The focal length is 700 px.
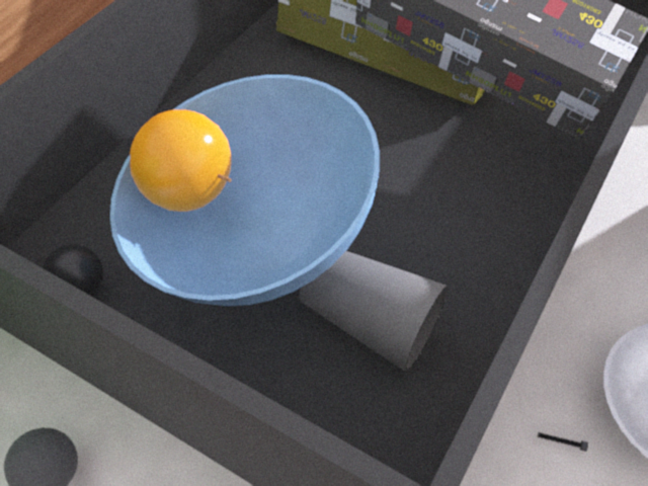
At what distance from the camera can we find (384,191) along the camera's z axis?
601 mm

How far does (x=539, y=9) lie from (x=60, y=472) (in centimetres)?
45.6

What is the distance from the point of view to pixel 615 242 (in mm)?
573

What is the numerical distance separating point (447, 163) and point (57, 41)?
60.6 centimetres

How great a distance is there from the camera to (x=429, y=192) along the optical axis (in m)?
0.60

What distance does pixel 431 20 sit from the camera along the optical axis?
54.3 centimetres

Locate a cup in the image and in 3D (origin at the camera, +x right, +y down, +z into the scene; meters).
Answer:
(378, 306), at (0.036, 0.042, 0.462)

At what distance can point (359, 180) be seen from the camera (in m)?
0.48

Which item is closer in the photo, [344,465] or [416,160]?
[344,465]

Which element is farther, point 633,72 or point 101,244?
point 633,72

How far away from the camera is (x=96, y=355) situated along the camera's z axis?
16.94 inches

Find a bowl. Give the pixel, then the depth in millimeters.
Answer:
[268, 199], 526 millimeters

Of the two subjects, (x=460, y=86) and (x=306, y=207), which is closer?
(x=306, y=207)

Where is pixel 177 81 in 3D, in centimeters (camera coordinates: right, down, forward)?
(-13.9, -15.4, 66.9)

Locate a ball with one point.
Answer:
(76,267)

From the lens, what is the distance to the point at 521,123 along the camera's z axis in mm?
654

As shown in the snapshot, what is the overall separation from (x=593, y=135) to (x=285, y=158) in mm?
301

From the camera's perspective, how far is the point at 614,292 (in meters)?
0.54

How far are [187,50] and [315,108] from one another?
214mm

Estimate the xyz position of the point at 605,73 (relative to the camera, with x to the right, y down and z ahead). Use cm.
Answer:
(20.1, -12.1, 50.2)
